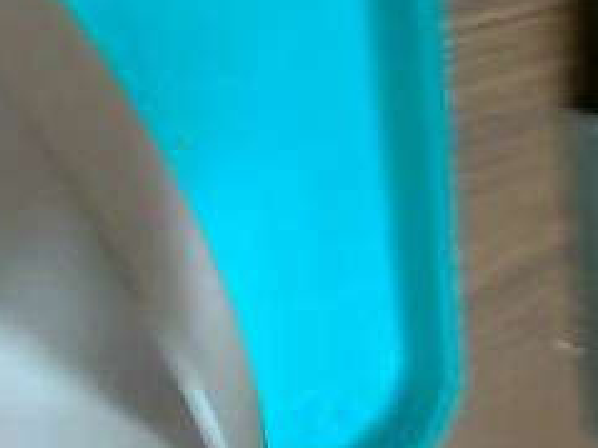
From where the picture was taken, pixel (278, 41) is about 0.216 m away.
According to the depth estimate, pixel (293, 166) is 0.234 m from the camera.
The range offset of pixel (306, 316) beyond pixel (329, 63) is 0.034 m.
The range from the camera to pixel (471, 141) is 0.254 m.
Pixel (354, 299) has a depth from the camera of 0.262 m.
